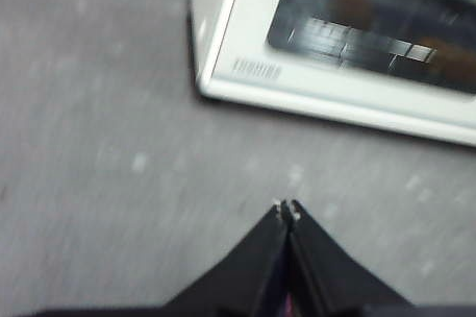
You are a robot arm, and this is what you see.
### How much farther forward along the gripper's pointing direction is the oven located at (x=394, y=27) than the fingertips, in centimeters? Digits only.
28.6

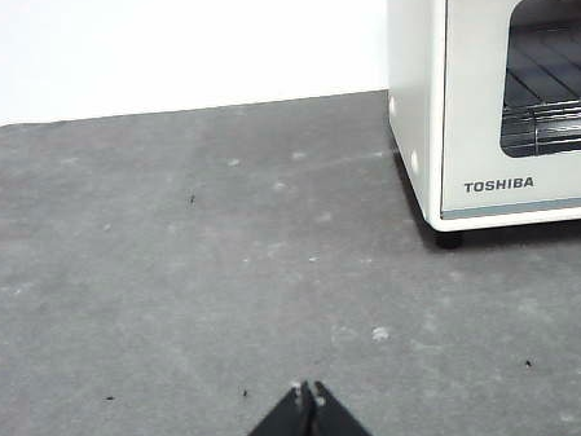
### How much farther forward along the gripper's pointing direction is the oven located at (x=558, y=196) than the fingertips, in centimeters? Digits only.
25.2

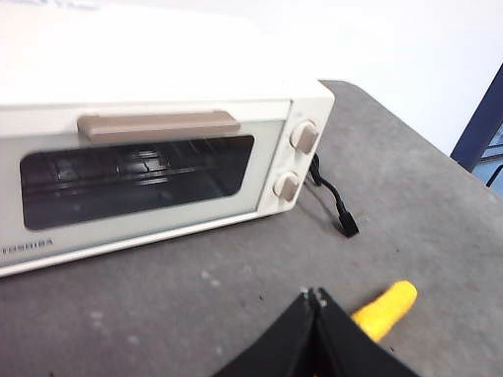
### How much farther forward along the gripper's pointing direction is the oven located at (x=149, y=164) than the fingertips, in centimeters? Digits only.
31.0

